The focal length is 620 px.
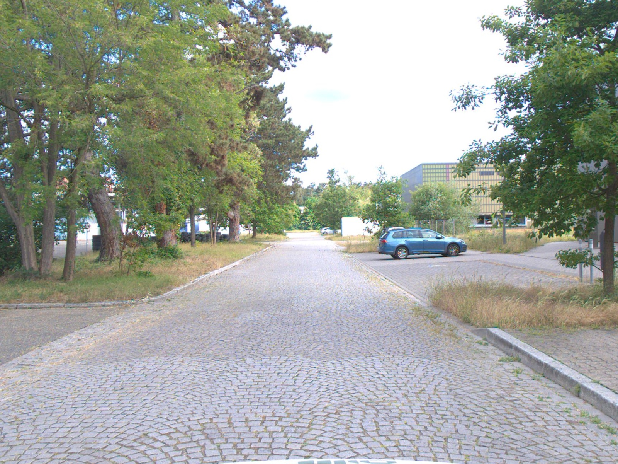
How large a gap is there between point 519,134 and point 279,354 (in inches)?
235

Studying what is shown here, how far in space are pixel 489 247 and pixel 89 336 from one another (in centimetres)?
2827

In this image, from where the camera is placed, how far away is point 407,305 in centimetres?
1268

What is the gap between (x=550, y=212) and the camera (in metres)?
12.1

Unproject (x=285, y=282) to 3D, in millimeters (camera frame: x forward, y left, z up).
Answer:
(17690, 664, -1377)

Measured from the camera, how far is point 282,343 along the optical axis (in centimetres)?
825

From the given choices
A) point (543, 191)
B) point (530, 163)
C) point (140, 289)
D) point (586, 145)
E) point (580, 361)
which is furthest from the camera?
point (140, 289)

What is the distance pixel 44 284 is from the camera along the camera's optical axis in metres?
15.5

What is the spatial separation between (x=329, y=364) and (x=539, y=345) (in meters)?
2.57

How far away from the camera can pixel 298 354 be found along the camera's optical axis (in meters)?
7.59

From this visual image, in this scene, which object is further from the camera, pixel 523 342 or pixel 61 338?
pixel 61 338

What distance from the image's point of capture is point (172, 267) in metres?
21.5

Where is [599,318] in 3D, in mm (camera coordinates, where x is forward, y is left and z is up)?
(8734, -4075, -1155)

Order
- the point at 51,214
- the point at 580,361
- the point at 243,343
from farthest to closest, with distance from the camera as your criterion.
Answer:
the point at 51,214
the point at 243,343
the point at 580,361

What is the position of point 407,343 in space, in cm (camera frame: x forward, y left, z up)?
(832, -132, -142)

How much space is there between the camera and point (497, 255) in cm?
2917

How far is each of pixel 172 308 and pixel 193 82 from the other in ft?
14.3

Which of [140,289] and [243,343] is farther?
[140,289]

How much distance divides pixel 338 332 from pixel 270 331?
1.03 metres

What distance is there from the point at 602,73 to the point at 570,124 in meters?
0.99

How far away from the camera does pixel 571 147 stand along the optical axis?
9.85 meters

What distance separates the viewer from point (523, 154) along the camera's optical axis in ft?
39.2
